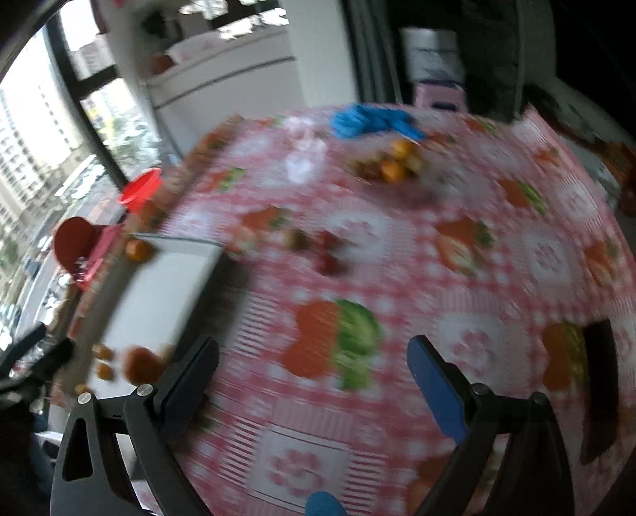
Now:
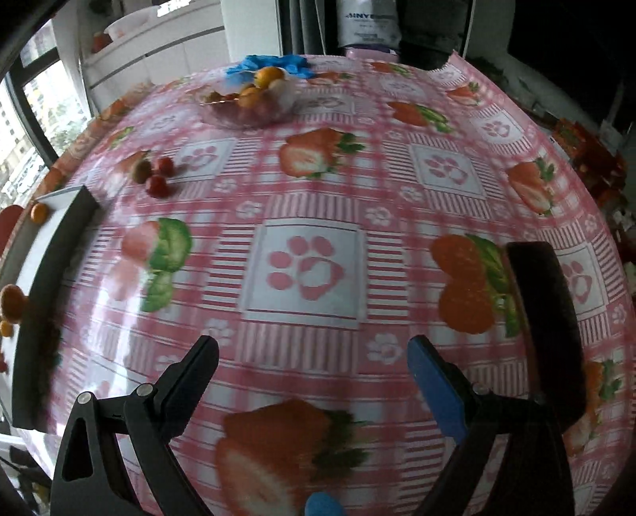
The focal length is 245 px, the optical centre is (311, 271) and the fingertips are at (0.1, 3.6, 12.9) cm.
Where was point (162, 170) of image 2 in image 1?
[325, 246]
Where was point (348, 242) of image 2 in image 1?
[497, 334]
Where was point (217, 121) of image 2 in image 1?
[368, 196]
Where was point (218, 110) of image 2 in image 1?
[370, 185]
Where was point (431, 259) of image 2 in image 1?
[541, 343]
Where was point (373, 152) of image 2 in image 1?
[500, 245]
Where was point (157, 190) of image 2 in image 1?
[327, 268]
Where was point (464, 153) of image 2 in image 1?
[557, 237]
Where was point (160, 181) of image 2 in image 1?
[329, 260]
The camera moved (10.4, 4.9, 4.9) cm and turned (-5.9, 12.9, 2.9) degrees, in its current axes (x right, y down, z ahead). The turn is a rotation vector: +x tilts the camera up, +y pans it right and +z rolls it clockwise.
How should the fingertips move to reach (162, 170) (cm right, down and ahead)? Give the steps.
Match in image 1: (325, 246)
Lens distortion: too large to triangulate
Estimated depth ≈ 19.6 cm
Right of the camera ≈ -14.9 cm
Down from the camera ≈ -10.1 cm
Offset = (right, down, depth) − fingertips = (-14.9, -10.1, 19.6) − (0.1, 3.6, 12.9) = (-15.0, -13.7, 6.7) cm
Between the fingers? no
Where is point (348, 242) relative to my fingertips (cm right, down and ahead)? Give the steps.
Match in image 1: (497, 334)
Lens distortion: too large to triangulate
Estimated depth ≈ 16.1 cm
Right of the camera = (x − centre x) × depth / focal length = (348 − 311) × 16.1 / 245 = 2.4 cm
Down from the camera = (y − centre y) × depth / focal length = (242 − 271) × 16.1 / 245 = -1.9 cm
Offset = (right, down, depth) − fingertips = (2.4, -1.9, 16.1) − (0.1, 3.6, 12.9) = (2.3, -5.5, 3.2) cm
Between the fingers? no
